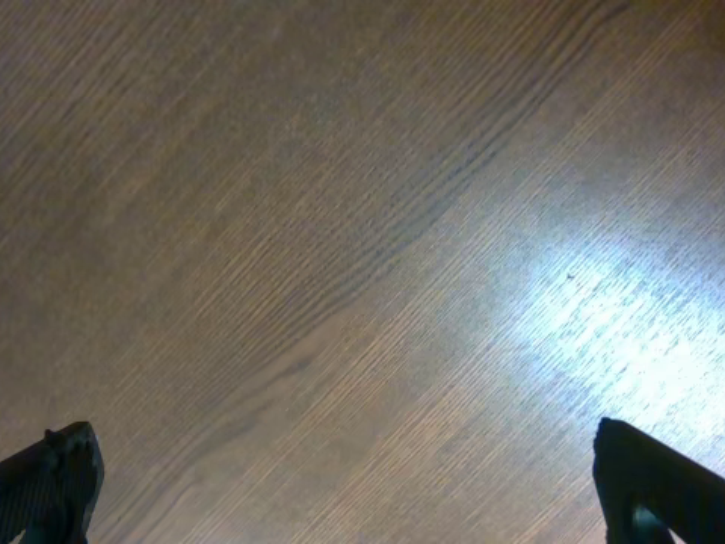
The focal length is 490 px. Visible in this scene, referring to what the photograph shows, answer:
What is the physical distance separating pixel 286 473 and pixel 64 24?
27.4cm

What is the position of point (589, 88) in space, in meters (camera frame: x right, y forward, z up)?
(0.128, 0.282, 0.104)

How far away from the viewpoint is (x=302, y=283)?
27.5 cm

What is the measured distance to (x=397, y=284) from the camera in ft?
0.93

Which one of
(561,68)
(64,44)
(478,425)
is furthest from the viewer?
(478,425)

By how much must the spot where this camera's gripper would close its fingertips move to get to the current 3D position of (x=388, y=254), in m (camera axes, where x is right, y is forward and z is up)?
(0.020, 0.185, 0.044)

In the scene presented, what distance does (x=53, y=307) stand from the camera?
25.9cm

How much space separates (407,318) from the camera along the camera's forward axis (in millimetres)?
286

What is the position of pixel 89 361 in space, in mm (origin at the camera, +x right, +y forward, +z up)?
(-153, 266, -50)

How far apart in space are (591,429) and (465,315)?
0.11 m

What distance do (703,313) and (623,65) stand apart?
158 mm

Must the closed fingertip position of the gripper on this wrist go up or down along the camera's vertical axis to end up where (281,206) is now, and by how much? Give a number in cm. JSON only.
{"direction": "up", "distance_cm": 7.1}

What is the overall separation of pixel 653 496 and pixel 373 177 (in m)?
0.22

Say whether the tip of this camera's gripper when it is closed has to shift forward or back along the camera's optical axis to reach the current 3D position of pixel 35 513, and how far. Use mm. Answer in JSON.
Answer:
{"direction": "back", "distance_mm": 21}

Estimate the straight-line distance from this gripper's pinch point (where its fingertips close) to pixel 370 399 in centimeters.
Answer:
20.0

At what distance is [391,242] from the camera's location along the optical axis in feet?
0.92

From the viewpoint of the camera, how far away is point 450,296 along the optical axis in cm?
28.8

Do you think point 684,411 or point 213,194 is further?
point 684,411

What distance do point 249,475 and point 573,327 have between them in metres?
0.21

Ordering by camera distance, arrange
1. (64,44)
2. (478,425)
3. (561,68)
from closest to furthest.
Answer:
(64,44) < (561,68) < (478,425)

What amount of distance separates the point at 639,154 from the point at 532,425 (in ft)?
0.57

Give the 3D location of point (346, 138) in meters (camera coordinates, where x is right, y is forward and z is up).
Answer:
(-0.009, 0.267, 0.073)

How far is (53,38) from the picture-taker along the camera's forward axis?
0.24 metres

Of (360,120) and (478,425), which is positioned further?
(478,425)

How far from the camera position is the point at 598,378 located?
1.012ft

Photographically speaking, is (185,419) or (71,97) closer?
(71,97)

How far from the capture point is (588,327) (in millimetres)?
302
